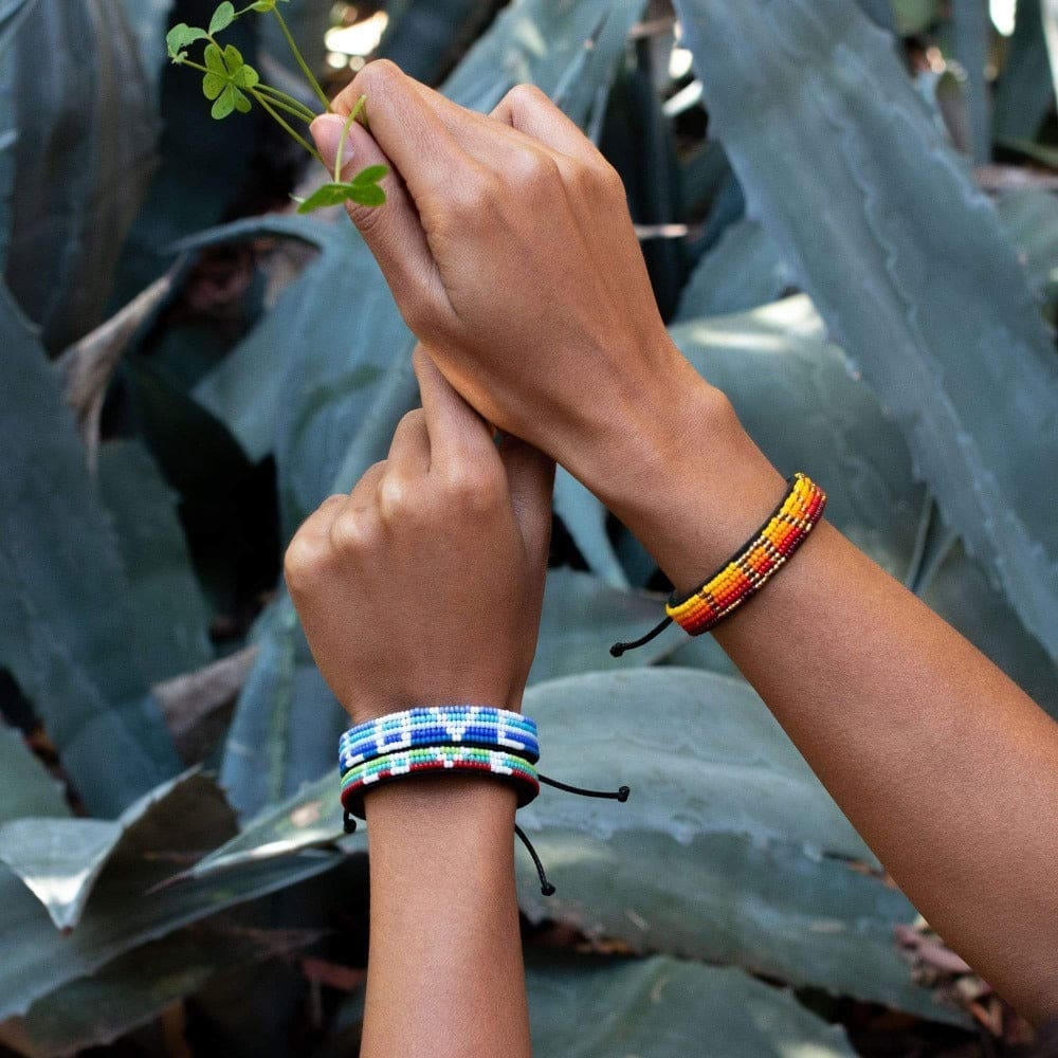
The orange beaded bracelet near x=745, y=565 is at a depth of 22.2 in.
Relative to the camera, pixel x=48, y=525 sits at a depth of 39.2 in.
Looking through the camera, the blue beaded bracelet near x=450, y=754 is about 21.9 in away.
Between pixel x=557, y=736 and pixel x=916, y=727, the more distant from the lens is pixel x=557, y=736.
